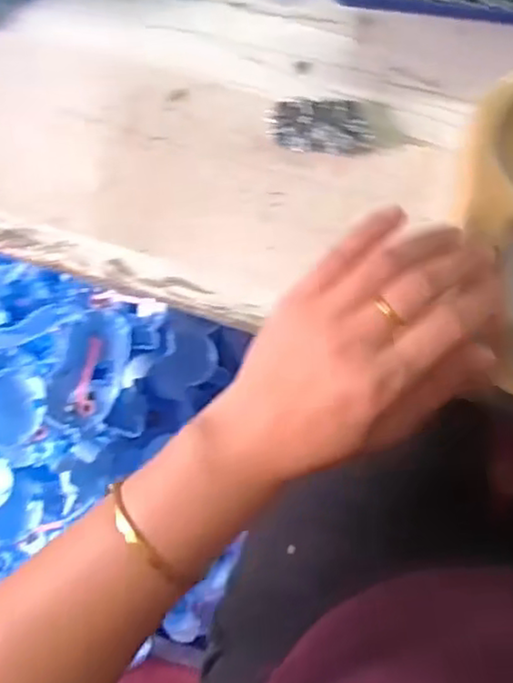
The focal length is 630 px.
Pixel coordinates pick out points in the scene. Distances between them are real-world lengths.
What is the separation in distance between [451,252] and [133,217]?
206mm

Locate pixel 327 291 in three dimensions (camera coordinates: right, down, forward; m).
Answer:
(0.033, -0.024, 0.284)

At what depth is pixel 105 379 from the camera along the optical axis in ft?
2.24

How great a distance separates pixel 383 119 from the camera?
1.179ft

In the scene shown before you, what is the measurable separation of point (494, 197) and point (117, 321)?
0.46 meters

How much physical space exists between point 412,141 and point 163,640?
2.751 feet

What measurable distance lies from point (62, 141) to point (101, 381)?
0.32m

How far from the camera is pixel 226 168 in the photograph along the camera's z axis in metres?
0.39

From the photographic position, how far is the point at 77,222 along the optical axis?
40.1 cm

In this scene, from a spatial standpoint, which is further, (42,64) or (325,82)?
(42,64)

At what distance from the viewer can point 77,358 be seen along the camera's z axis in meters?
0.68

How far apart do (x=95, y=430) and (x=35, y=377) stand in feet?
0.26

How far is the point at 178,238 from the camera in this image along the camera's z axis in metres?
0.39

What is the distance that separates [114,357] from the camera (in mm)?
681

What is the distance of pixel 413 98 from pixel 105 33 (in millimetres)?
211

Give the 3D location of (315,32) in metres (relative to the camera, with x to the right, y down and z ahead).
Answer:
(0.037, -0.199, 0.377)

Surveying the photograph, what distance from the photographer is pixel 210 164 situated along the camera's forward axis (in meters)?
0.39

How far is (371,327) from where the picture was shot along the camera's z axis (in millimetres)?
270

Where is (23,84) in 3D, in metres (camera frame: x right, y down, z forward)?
(-0.153, -0.171, 0.412)
